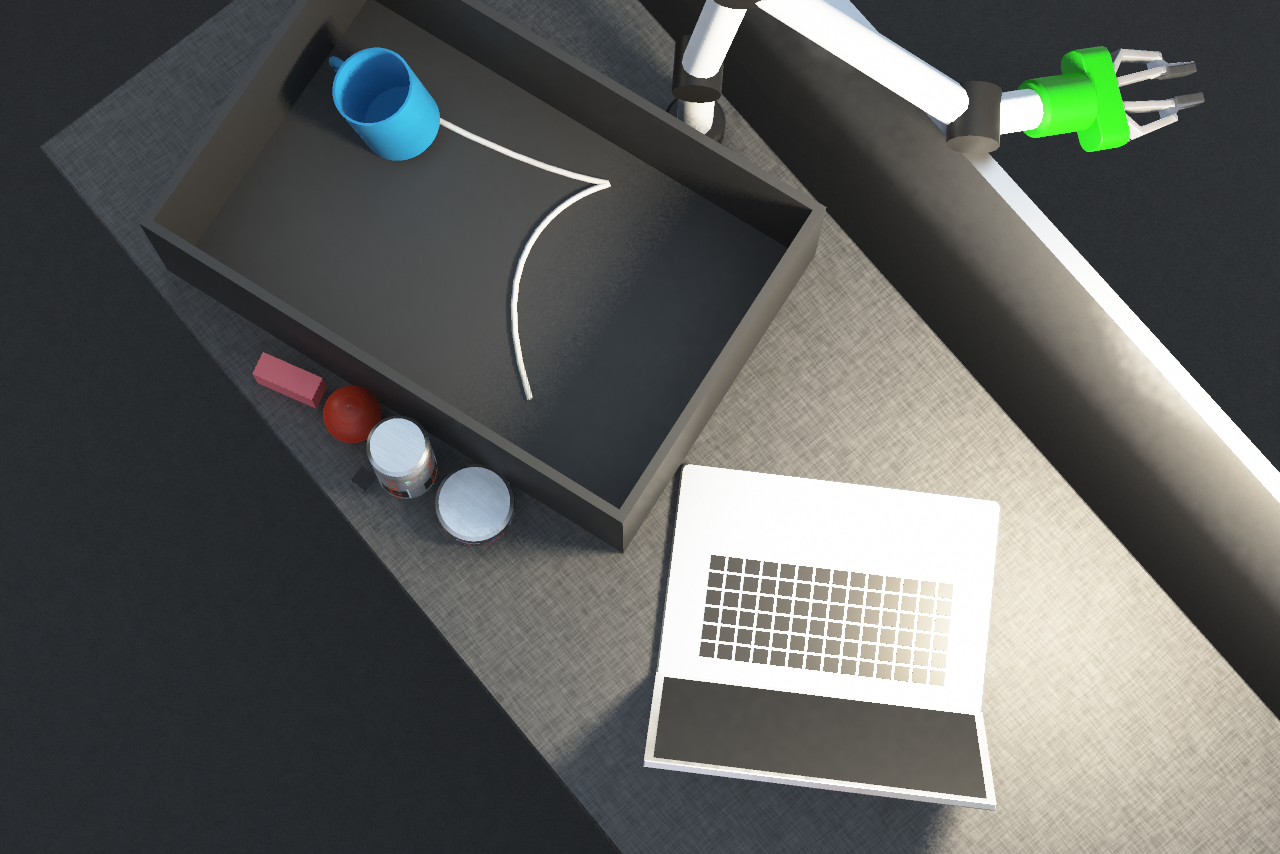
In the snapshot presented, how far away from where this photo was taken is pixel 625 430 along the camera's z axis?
2803 mm

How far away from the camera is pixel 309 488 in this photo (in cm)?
361.4

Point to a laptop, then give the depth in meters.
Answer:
[827,637], 2.742 meters

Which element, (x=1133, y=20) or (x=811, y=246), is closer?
(x=811, y=246)

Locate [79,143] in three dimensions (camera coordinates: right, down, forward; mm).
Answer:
(-631, -319, 2881)

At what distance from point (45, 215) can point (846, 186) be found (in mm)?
1348

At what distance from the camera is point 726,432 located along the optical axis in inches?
110.46

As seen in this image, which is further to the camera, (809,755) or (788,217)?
(788,217)

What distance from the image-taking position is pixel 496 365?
281.9cm

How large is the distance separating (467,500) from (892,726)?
1.683 ft

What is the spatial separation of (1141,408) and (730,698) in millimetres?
522

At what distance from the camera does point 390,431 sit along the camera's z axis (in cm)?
268.0

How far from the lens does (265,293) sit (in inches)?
104.89

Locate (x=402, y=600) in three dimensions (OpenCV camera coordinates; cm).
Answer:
(-33.2, 24.3, 357.7)

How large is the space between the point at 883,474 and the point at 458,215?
55.4 centimetres

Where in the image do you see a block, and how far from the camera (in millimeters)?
[363,479], 2783 millimeters

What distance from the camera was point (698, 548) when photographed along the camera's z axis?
2.76 m

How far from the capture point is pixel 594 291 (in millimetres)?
2839

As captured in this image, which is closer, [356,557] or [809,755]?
[809,755]
